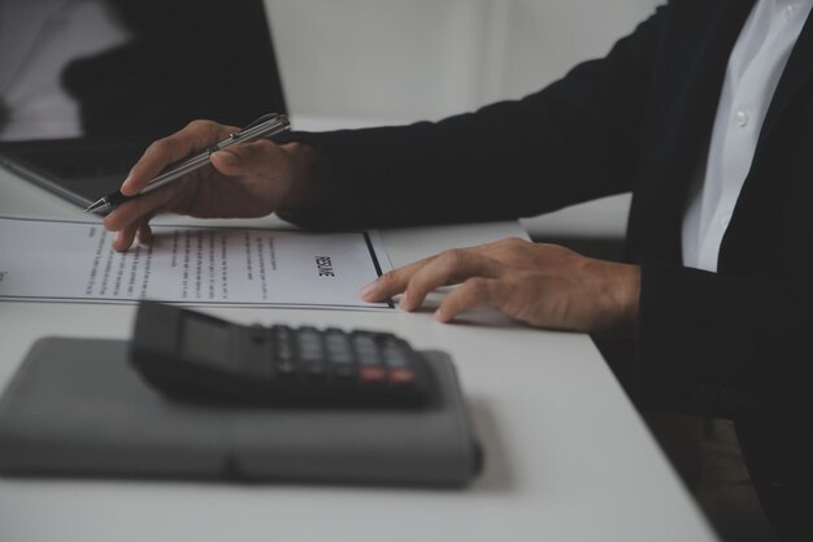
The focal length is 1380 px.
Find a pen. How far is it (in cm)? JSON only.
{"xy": [199, 160], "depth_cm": 83.8}
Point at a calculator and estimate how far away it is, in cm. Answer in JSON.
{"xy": [274, 361], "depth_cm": 62.3}
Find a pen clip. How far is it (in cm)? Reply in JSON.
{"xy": [250, 126], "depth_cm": 85.3}
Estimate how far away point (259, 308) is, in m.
0.758
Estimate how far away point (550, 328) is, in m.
0.770
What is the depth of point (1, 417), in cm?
59.9
